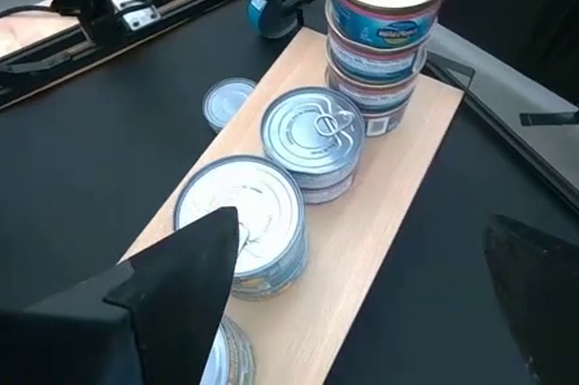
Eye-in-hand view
Relative to the end effector, the tallest @ x=387, y=14 falls on the right.
Viewed through the wrist-mounted camera, the tallest @ x=387, y=14 is displaced vertically from the gripper's boresight by 2 inches up.
